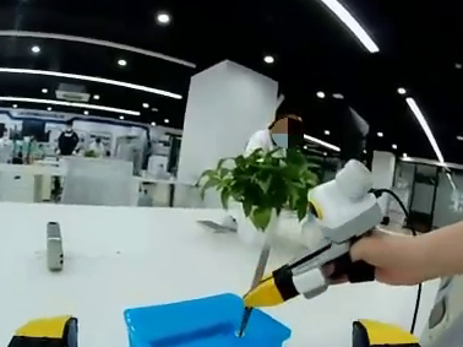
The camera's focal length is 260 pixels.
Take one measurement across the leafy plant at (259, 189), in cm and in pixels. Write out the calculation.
Real size ≈ 32.8 cm
Endpoints: (220, 200), (315, 175)
Size in the image = sqrt((315 - 220)^2 + (200 - 175)^2) = 98 px
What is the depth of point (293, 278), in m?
0.252
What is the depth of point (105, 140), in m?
4.824
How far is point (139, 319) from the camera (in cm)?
27.3
